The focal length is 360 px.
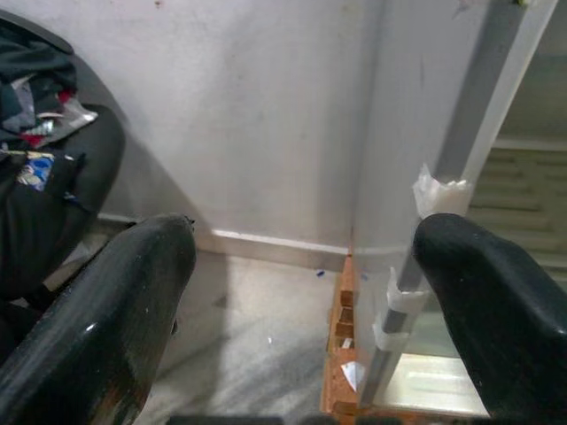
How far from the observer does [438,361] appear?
0.58 meters

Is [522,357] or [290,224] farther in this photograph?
[290,224]

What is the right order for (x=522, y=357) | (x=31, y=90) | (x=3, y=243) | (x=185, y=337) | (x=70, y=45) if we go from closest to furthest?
(x=522, y=357) < (x=3, y=243) < (x=31, y=90) < (x=70, y=45) < (x=185, y=337)

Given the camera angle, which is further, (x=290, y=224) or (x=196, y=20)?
(x=290, y=224)

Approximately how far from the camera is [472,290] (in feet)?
0.25

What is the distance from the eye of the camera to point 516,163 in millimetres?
545

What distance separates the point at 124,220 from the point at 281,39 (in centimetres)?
70.4

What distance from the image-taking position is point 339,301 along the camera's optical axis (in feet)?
2.73

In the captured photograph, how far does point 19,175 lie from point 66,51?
328 mm

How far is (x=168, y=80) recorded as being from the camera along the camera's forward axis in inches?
29.26

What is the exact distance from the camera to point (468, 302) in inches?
3.10

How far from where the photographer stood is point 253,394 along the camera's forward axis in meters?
0.79

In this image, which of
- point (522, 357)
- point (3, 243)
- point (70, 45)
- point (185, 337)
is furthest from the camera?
point (185, 337)

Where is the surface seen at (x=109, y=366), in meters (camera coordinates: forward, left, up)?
(0.059, 0.029, -0.025)

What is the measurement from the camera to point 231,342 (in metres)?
0.87

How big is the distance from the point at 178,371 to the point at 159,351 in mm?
842

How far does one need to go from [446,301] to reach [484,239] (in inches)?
0.74

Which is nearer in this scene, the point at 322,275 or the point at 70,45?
the point at 70,45

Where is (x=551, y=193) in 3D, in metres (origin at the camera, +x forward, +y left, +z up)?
(0.497, -0.375, 0.027)

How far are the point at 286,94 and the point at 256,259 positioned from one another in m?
0.51

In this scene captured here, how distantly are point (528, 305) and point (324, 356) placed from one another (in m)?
0.85

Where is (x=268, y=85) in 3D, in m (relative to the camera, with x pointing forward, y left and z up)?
(0.708, 0.032, 0.252)

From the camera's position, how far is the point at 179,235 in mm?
89
